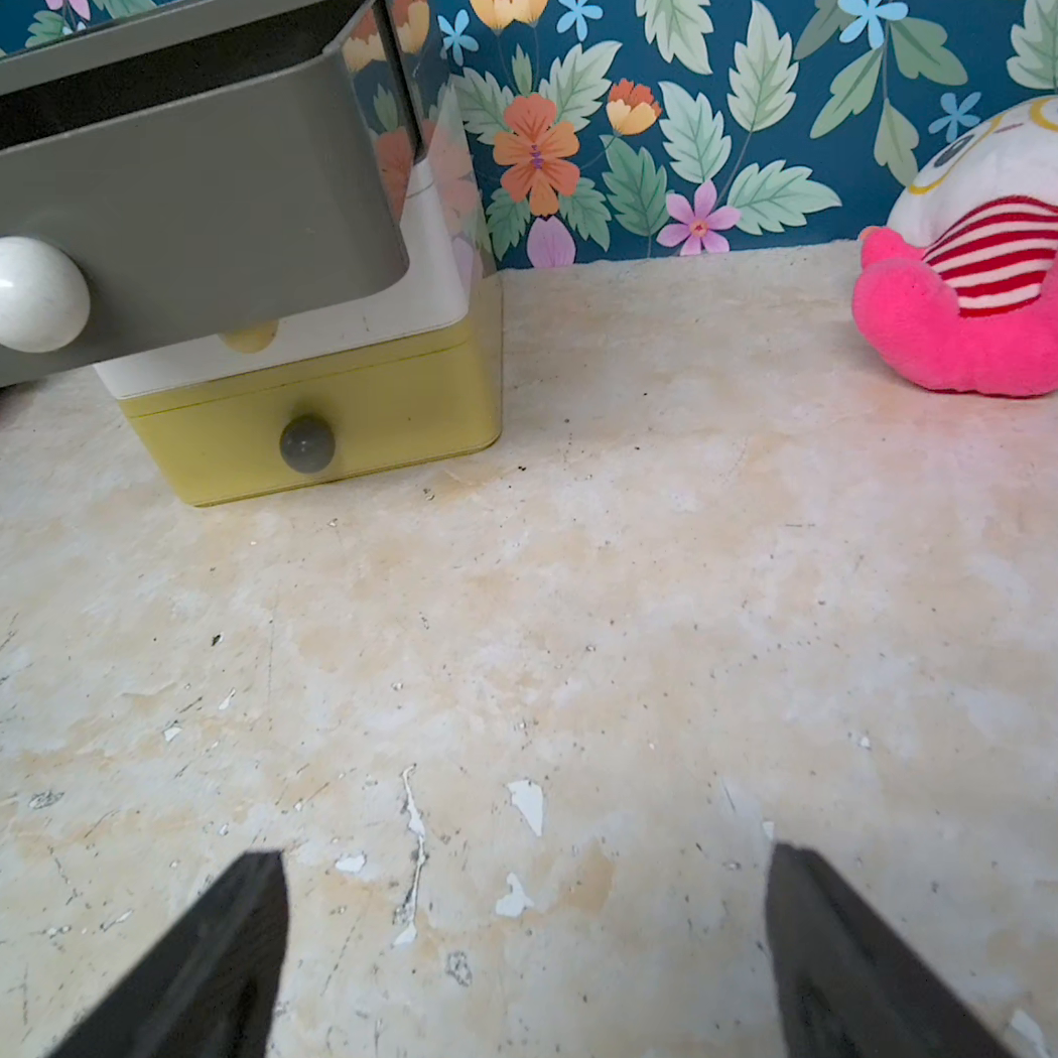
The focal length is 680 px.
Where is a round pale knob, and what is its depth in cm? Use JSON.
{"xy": [22, 287], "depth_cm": 18.1}
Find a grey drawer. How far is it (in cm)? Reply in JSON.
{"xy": [169, 145], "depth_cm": 17.8}
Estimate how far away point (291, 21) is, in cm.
26.7
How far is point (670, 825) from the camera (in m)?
0.218
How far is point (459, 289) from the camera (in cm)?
33.3
